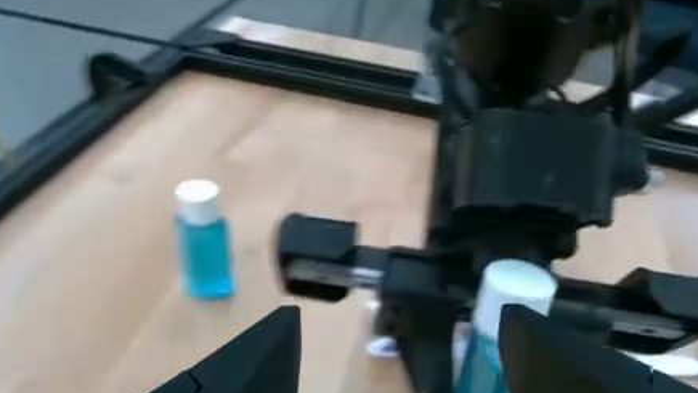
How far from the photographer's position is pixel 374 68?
25.26 inches

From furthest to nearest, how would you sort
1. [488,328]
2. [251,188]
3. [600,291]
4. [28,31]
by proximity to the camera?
[28,31] → [251,188] → [600,291] → [488,328]

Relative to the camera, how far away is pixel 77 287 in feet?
1.193

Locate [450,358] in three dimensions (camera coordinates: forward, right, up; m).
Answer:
(0.197, 0.039, -0.063)

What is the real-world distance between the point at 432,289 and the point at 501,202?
0.169 ft

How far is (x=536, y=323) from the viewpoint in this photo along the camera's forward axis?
0.092 metres

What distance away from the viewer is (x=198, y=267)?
0.346 m

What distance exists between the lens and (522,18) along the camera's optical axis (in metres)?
0.192

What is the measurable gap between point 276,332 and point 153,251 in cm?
34.0

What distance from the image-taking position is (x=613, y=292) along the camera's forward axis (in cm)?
21.2

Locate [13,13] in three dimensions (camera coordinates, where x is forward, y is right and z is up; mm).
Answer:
(2924, -1858, 1010)

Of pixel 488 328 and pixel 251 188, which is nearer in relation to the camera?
pixel 488 328

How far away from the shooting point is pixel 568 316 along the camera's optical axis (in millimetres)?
197

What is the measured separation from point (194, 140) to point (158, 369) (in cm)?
26.3

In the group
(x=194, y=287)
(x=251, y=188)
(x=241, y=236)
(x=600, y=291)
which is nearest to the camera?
(x=600, y=291)

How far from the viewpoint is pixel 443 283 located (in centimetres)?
20.5

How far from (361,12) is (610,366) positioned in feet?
11.203

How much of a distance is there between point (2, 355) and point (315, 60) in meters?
0.460

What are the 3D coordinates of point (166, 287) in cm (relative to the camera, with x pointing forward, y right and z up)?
(37.0, -13.2, -6.6)

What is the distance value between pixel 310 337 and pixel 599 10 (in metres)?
0.253

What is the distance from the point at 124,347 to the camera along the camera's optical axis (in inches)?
12.93

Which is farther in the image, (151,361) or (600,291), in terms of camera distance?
(151,361)

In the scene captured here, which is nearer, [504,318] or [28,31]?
[504,318]
